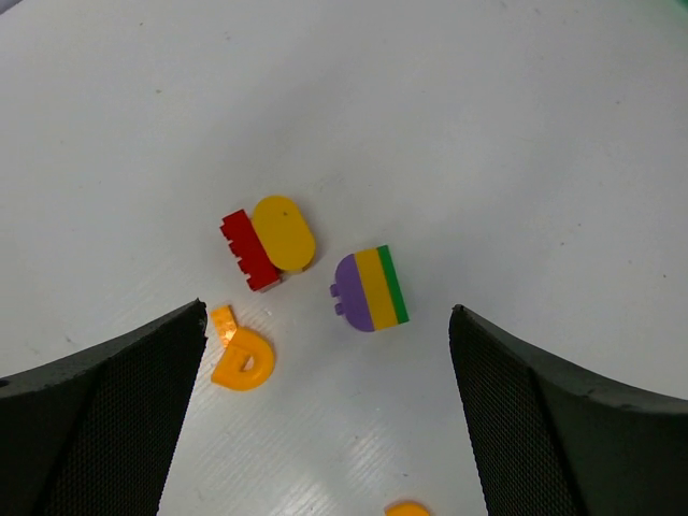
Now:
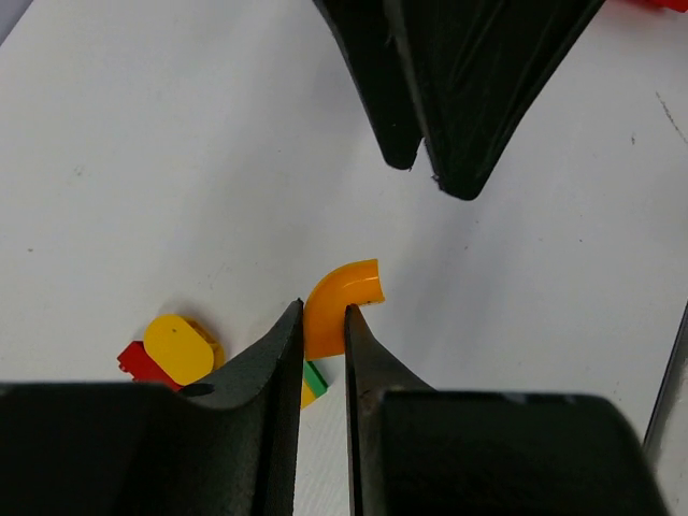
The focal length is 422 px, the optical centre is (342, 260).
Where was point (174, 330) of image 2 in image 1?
[285, 213]
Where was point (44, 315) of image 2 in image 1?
[151, 159]
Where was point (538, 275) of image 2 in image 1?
[617, 287]
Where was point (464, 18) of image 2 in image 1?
out of view
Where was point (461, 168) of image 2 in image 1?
moved
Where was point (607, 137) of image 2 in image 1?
out of view
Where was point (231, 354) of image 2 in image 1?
[323, 254]
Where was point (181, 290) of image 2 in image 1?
[291, 183]
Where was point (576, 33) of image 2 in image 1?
moved
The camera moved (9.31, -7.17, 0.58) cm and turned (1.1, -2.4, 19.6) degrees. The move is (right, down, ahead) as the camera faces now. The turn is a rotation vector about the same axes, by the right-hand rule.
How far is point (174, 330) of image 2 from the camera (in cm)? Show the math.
Match in image 1: (285, 213)
Lens distortion: small
With the camera's turn undone = (285, 213) rotated by (-1.1, 2.4, -19.6) degrees = (292, 240)
Parallax in x = 292 − 174 = 118 px
Pixels from centre = 292 − 342 = -50 px
Depth = (focal length × move right − pixels from centre × move ahead) / parallax = (422 × 9.31 − (-50) × 0.58) / 118 = (3928.82 − (-29)) / 118 = 3957.82 / 118 = 33.5 cm
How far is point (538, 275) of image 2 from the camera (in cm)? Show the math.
Match in image 1: (617, 287)
Lens distortion: small
With the camera's turn undone = (617, 287) rotated by (-1.1, 2.4, -19.6) degrees = (637, 196)
Parallax in x = 637 − 538 = 99 px
Pixels from centre = 637 − 342 = 295 px
Depth = (focal length × move right − pixels from centre × move ahead) / parallax = (422 × 9.31 − 295 × 0.58) / 99 = (3928.82 − 171.1) / 99 = 3757.72 / 99 = 38.0 cm
